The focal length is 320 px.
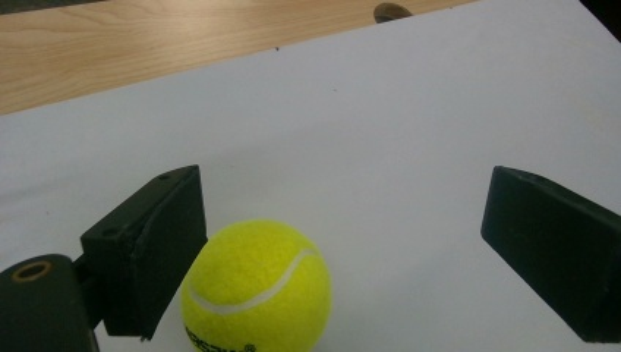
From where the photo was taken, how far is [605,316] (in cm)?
6.7

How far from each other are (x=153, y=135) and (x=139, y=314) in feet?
0.519

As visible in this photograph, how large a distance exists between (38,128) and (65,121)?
0.54 inches

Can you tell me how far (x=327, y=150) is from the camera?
0.736 feet

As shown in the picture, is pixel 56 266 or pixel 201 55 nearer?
pixel 56 266

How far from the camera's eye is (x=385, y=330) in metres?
0.186

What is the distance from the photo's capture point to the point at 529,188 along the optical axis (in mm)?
83

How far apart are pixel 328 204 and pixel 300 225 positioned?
2.4 centimetres

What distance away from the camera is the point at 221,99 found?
8.66 inches

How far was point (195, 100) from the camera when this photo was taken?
0.704ft

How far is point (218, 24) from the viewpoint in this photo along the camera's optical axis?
0.259m

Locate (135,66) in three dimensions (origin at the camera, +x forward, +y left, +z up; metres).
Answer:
(0.227, 0.126, 0.079)

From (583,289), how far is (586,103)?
327 mm

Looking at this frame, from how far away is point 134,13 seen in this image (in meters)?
0.245

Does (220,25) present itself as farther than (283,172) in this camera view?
Yes

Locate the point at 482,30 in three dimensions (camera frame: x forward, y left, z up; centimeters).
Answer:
(31.5, -17.2, 14.6)

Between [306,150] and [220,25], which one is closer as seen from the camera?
[306,150]

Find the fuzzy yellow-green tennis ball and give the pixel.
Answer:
(257,289)
